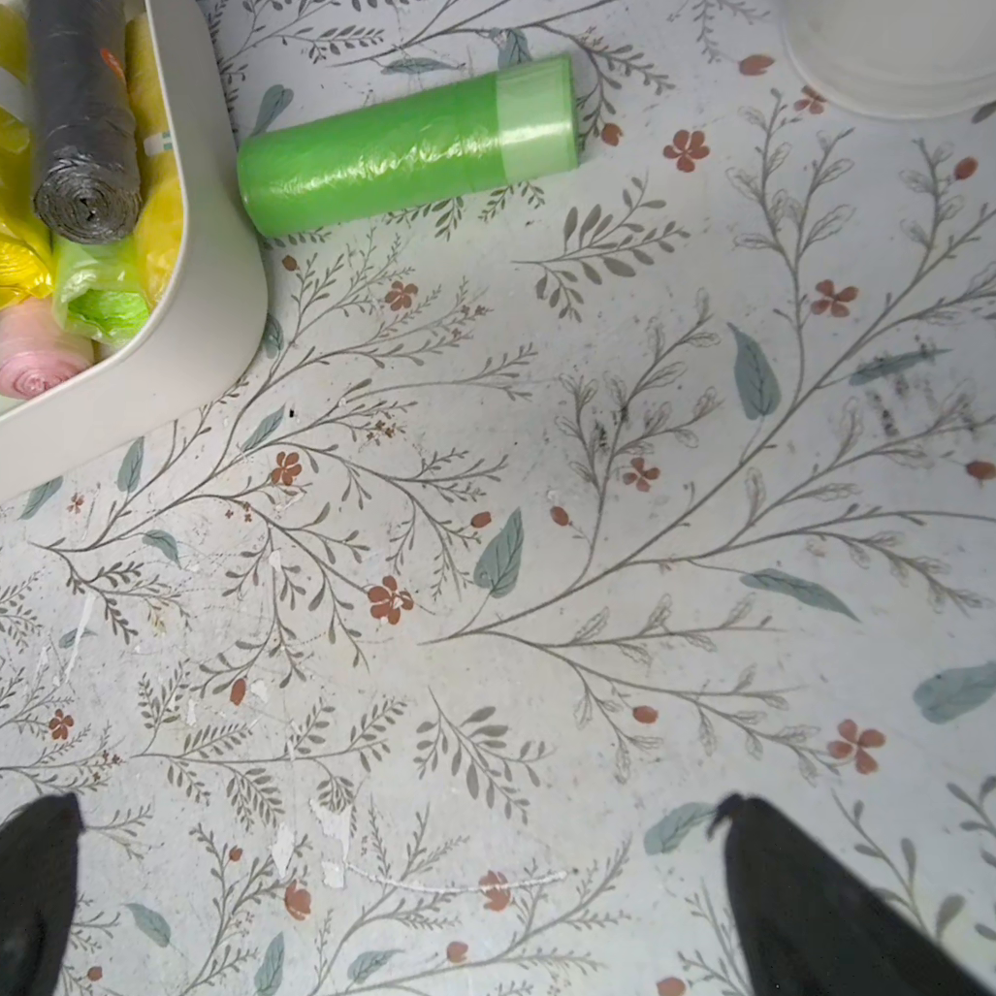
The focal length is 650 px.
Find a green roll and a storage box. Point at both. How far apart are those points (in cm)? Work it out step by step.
Green roll: at (465, 138), depth ≈ 25.9 cm
Storage box: at (5, 444), depth ≈ 27.6 cm
Difference in the image plane ≈ 22.3 cm
Depth difference = 27.6 - 25.9 = 1.7 cm
Total distance = √(difference in the image plane² + depth difference²) = √(22.3² + 1.7²) = 22.4 cm
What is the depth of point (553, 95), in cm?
24.5
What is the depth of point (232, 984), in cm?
26.4
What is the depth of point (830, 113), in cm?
24.5
